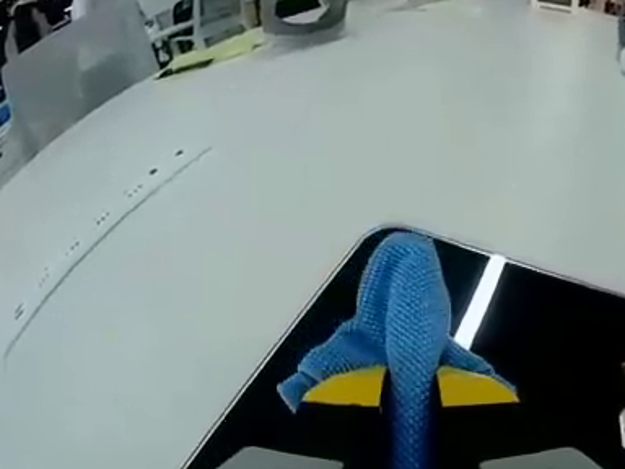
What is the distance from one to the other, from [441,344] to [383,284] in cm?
3.5

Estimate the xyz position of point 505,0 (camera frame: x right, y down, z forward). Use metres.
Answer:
(0.662, -0.887, 0.915)

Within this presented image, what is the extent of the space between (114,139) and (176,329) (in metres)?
0.404

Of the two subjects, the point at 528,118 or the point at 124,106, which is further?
the point at 124,106

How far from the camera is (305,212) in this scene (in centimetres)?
22.1

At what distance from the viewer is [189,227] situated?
0.240 m

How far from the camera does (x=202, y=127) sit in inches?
14.69

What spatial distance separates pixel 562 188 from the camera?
18.2cm

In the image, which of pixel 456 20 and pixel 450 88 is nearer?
pixel 450 88

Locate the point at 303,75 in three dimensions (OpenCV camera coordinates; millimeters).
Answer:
(-21, -214, 437)

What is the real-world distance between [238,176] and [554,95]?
33.4cm

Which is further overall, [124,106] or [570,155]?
[124,106]

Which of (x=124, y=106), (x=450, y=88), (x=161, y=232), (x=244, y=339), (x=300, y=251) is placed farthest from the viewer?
(x=124, y=106)

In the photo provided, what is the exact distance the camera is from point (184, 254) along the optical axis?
0.219 m

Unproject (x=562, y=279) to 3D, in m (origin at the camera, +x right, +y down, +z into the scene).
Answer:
(0.120, 0.024, 0.135)

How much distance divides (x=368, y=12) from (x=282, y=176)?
0.825 m

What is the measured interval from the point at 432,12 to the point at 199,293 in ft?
2.924

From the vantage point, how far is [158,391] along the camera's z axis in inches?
5.94

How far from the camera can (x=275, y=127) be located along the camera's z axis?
32.4 cm

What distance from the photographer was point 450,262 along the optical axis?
0.161 metres

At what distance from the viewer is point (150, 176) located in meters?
0.317

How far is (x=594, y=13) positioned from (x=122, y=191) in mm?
1569

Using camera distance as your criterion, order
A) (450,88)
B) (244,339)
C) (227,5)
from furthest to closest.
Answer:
(227,5)
(450,88)
(244,339)
